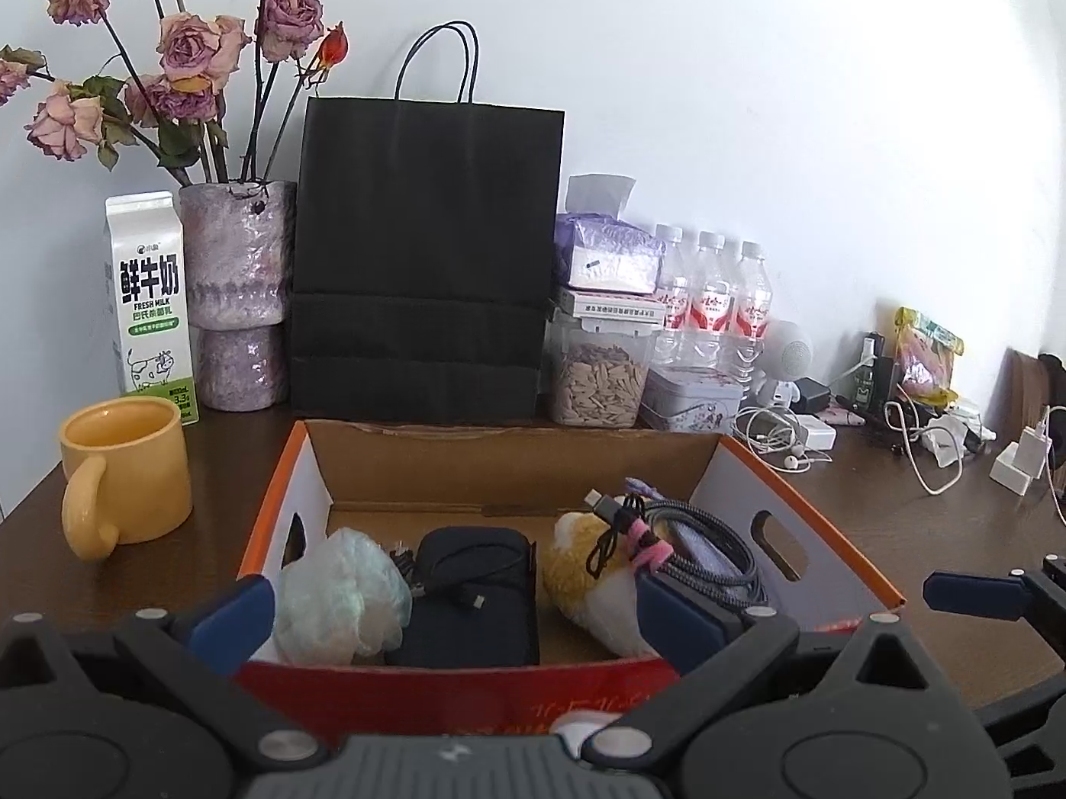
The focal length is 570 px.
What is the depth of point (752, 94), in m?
0.558
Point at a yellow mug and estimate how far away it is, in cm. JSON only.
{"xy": [125, 472], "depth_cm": 32.0}
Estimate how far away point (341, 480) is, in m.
0.401
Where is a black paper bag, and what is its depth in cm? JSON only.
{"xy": [423, 258], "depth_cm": 52.6}
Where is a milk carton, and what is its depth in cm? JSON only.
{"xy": [148, 304], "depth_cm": 46.0}
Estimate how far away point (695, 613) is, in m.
0.104
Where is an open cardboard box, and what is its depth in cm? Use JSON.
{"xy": [461, 701], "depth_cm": 19.3}
